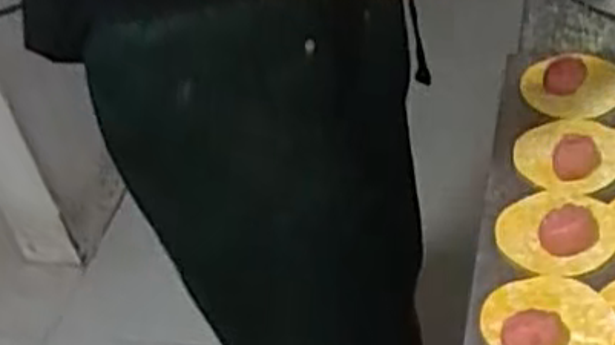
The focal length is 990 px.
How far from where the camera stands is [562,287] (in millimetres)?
622

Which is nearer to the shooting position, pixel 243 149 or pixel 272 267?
pixel 243 149

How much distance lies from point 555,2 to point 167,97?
0.33 meters

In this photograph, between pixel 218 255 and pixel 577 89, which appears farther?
pixel 218 255

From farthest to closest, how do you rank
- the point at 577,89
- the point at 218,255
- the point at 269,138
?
1. the point at 218,255
2. the point at 269,138
3. the point at 577,89

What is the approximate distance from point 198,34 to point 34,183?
1.10 metres

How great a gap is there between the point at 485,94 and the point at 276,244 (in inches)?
14.51

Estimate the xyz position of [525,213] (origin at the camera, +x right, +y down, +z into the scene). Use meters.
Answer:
(0.148, 0.028, 0.667)

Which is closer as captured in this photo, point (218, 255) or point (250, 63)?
point (250, 63)

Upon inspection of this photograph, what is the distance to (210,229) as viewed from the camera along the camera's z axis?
94.9 centimetres

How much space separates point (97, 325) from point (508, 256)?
4.449ft

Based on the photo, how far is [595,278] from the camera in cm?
61.7

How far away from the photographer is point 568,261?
2.077 feet

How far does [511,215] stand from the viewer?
66.9 cm

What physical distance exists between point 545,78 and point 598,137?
0.218 ft

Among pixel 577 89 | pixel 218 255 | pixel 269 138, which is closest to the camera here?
pixel 577 89

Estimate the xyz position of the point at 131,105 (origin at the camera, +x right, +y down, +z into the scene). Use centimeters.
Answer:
(-15.1, -5.8, 89.7)

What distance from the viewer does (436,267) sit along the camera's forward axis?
1.58 meters

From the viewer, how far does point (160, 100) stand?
871mm

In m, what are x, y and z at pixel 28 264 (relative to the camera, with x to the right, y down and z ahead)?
(-0.504, 0.170, 1.879)

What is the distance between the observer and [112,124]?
36.43 inches

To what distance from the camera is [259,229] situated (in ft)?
3.08

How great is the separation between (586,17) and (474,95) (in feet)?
1.27
